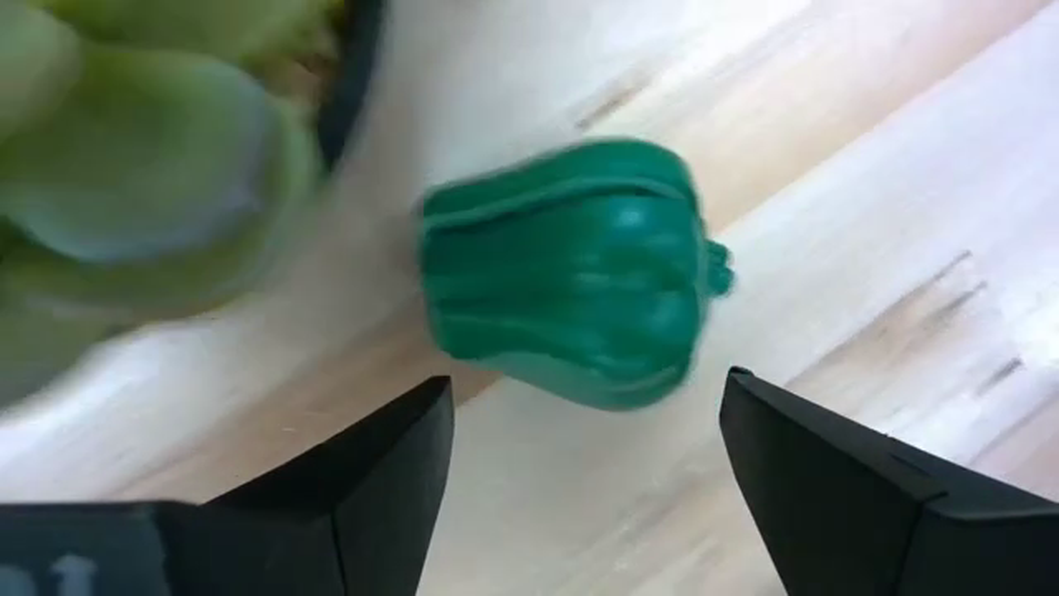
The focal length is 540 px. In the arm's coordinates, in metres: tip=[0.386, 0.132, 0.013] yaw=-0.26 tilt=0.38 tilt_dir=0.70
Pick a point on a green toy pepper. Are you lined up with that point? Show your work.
Green toy pepper: pixel (571, 273)
Spot straight below the gripper: (584, 397)
Offset right in the picture ≈ -0.010 m
Offset up in the picture ≈ 0.024 m
Picture right, in the arm's axes = (cos(yaw), sin(yaw)) = (cos(-0.26), sin(-0.26)) = (0.966, -0.257)
Picture up, in the arm's axes = (-sin(yaw), cos(yaw)) = (0.257, 0.966)
Move = offset right × picture right + offset up × picture up = -0.010 × (0.966, -0.257) + 0.024 × (0.257, 0.966) = (-0.003, 0.026) m
Target = tip + move = (0.386, 0.132) + (-0.003, 0.026) = (0.383, 0.158) m
Distance to move = √((-0.003)² + 0.026²) = 0.026 m
Lined up (within 0.02 m)? 0.026 ≥ 0.02, so no
